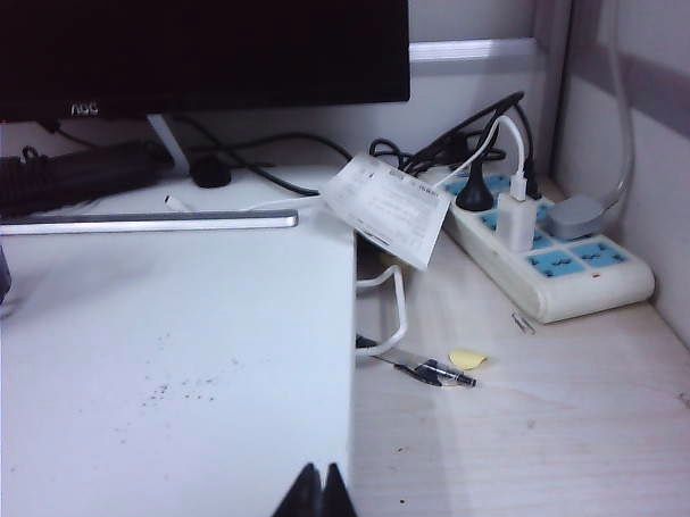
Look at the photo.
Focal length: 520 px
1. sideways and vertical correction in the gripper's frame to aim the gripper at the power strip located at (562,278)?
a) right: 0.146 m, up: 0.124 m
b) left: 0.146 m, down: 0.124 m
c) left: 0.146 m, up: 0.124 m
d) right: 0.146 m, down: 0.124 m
d
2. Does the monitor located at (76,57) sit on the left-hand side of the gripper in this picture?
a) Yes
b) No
a
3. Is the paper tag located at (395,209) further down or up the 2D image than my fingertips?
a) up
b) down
a
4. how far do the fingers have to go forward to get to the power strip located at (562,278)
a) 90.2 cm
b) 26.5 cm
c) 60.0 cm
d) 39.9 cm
b
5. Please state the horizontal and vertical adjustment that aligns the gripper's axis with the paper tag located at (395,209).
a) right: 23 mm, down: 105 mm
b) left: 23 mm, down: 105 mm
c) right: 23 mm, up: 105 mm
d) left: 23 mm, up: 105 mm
a
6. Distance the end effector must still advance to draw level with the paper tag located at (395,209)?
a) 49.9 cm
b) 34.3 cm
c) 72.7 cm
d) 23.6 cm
b
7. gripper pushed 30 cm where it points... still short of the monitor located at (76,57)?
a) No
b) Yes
b
